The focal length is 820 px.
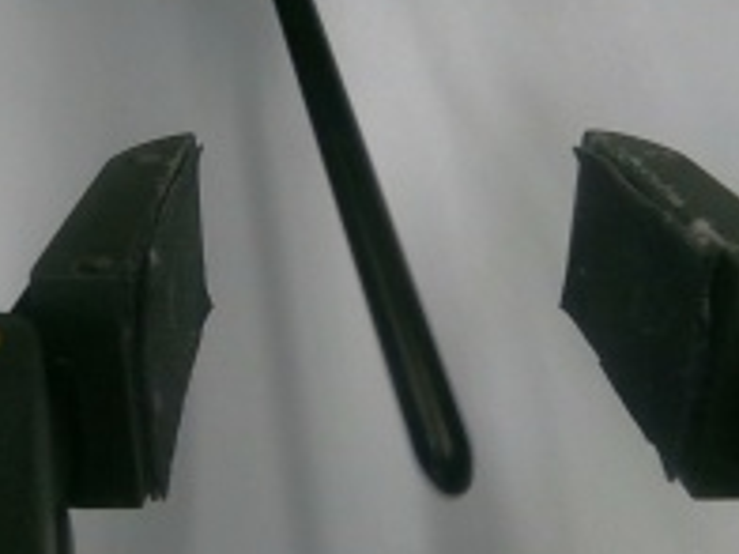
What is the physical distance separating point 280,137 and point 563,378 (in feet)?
0.270

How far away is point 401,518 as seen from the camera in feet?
0.512

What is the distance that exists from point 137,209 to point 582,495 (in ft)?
0.342

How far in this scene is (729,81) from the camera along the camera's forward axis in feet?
0.600

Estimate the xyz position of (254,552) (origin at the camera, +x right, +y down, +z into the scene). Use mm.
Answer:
(-22, 51, 156)

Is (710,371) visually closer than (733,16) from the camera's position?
Yes

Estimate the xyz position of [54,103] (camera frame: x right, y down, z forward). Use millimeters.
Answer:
(-79, -43, 199)

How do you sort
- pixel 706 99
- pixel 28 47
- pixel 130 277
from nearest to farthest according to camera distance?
pixel 130 277 < pixel 706 99 < pixel 28 47

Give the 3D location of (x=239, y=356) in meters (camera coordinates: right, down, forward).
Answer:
(-0.027, 0.016, 0.170)

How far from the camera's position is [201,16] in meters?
0.204

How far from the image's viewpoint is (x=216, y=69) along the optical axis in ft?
0.647

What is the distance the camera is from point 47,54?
0.205 metres

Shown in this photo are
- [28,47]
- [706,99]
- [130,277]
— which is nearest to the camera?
[130,277]

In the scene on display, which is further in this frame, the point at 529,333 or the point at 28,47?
the point at 28,47

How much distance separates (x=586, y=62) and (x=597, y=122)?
1.6cm

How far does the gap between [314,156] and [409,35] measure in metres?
0.039

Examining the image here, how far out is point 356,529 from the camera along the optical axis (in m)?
0.156

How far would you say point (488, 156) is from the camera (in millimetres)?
182

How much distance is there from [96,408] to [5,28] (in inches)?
6.65

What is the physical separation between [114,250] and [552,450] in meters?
0.105

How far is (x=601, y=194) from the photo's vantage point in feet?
0.319

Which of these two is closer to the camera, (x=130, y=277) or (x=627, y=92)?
(x=130, y=277)

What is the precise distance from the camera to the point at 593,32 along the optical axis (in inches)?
7.51
